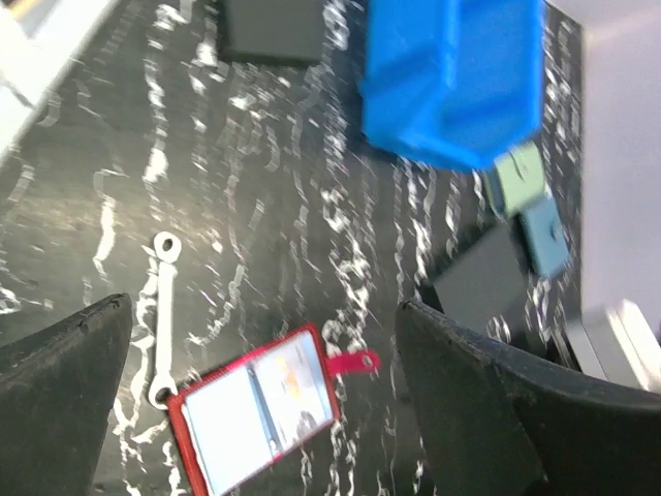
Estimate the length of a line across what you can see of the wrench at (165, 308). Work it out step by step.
Physical size ~ 14.1 cm
Opposite edges: (162, 408), (169, 233)
Apparent size = sqrt((169 - 162)**2 + (408 - 233)**2) = 175 px
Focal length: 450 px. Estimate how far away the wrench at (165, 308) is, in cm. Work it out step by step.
Distance from the camera = focal length * physical size / apparent size = 450 * 14.1 / 175 = 36.3 cm
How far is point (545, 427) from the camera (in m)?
0.069
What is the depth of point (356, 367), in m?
0.465
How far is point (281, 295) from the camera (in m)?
0.421
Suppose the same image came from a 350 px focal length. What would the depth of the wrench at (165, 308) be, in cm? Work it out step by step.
Distance from the camera = focal length * physical size / apparent size = 350 * 14.1 / 175 = 28.2 cm
